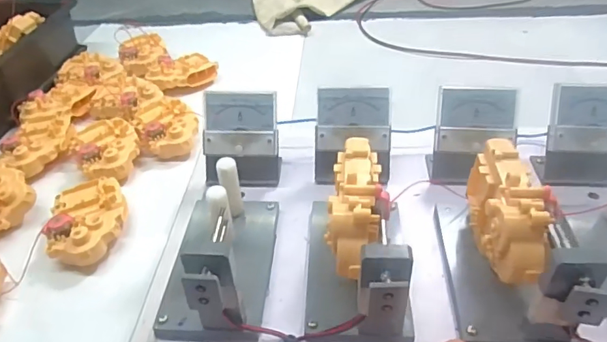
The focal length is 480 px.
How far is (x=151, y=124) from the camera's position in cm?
56.0

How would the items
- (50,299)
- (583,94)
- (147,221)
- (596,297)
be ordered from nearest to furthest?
(596,297), (583,94), (50,299), (147,221)

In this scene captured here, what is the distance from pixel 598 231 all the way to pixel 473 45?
492mm

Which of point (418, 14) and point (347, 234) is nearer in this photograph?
point (347, 234)

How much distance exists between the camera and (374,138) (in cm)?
40.2

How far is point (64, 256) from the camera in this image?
17.01 inches

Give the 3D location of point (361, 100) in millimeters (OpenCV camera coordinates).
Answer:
(49, -60, 399)

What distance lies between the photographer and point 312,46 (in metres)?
0.773

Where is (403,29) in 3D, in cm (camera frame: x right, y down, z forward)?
(17.3, -24.5, 81.7)

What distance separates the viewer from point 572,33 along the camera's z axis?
76.2 cm

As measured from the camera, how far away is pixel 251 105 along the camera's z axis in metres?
0.400

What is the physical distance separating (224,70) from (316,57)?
14.6cm

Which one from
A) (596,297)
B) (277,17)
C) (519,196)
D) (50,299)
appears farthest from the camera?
(277,17)

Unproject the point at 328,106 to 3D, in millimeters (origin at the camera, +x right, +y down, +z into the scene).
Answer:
(21, -55, 401)

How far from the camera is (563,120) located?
0.389 meters

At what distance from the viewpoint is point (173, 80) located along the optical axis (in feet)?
2.141

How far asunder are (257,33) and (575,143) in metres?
0.565

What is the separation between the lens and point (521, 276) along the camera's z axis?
0.276 metres

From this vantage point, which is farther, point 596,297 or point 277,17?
point 277,17

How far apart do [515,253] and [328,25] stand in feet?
2.106

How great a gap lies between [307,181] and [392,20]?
1.715 ft

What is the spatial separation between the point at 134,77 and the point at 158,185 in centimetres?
19.1

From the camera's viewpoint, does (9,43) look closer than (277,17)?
Yes
